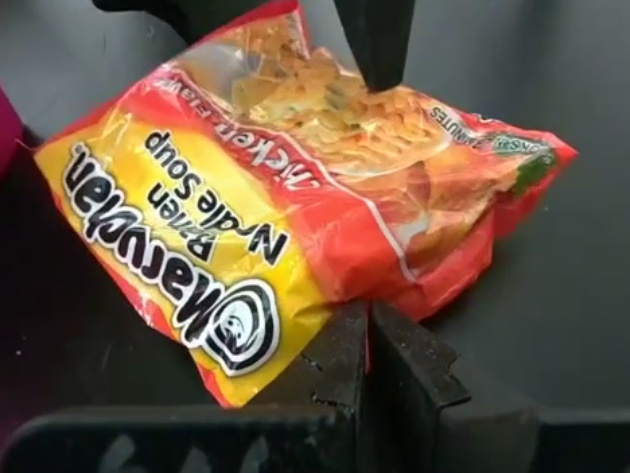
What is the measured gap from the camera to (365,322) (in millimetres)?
90

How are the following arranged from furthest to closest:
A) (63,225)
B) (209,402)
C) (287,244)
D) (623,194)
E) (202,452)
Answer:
(63,225), (623,194), (209,402), (287,244), (202,452)

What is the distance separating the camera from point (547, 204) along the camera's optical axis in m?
0.147

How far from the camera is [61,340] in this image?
0.463 ft

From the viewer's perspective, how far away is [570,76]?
0.180m

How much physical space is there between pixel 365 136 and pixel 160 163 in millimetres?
58

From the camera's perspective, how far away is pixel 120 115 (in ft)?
0.444

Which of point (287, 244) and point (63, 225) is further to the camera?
point (63, 225)

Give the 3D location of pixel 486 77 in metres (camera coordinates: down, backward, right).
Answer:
(-0.068, -0.185, 0.074)

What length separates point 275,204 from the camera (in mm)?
108

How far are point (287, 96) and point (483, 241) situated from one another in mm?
74

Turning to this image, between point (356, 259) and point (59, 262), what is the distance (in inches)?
4.64

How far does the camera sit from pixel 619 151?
15.6 centimetres

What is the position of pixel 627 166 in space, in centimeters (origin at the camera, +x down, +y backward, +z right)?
(-2.5, -15.2, 11.2)

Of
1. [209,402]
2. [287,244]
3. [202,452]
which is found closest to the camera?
[202,452]

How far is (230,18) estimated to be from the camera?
0.567 ft

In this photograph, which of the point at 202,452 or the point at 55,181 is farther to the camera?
the point at 55,181

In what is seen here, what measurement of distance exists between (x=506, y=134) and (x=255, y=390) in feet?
0.309

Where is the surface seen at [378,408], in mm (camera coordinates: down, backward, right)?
(36, -91, 13)

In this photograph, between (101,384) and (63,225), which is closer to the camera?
(101,384)

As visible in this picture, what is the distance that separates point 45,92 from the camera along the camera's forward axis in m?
0.215

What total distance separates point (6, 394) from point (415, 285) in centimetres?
12.7

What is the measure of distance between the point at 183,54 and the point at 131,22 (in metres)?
0.126
